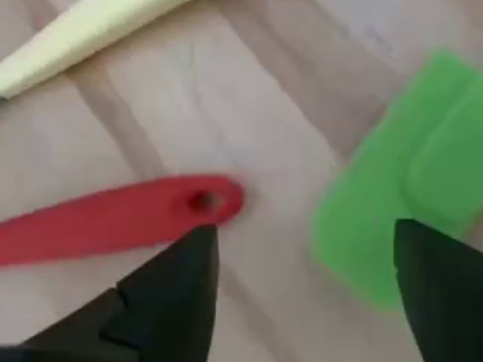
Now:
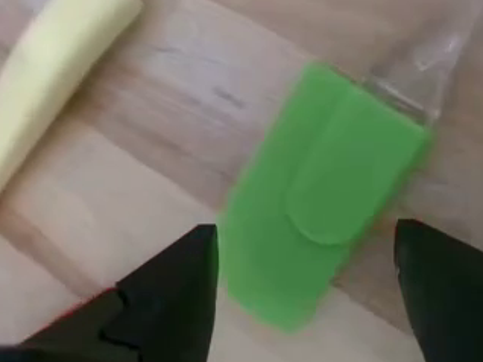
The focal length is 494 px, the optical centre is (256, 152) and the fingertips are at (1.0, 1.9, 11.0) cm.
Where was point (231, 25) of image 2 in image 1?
out of view
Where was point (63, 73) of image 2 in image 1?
out of view
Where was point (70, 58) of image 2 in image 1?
out of view
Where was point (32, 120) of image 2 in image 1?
out of view
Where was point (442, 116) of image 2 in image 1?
out of view
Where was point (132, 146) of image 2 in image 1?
[263, 53]
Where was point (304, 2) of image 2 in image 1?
out of view
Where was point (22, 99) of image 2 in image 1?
out of view
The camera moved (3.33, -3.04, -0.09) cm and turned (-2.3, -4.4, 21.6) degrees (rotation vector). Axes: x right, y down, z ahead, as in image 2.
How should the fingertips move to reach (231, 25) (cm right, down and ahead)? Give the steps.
In image 1: out of view, so can't triangulate
Estimated depth ≈ 11.8 cm
Right of the camera = (x - centre x) · depth / focal length = (231 - 256) · 11.8 / 494 = -0.6 cm
Down from the camera = (y - centre y) · depth / focal length = (25 - 152) · 11.8 / 494 = -3.0 cm
Offset = (right, down, depth) - fingertips = (-0.6, -3.0, 11.8) - (1.0, 1.9, 11.0) = (-1.6, -4.9, 0.8) cm
Between the fingers? no
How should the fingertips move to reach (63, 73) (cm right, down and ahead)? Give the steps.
In image 1: out of view, so can't triangulate
Estimated depth ≈ 12.2 cm
Right of the camera = (x - centre x) · depth / focal length = (63 - 256) · 12.2 / 494 = -4.8 cm
Down from the camera = (y - centre y) · depth / focal length = (73 - 152) · 12.2 / 494 = -2.0 cm
Offset = (right, down, depth) - fingertips = (-4.8, -2.0, 12.2) - (1.0, 1.9, 11.0) = (-5.8, -3.9, 1.2) cm
Between the fingers? no
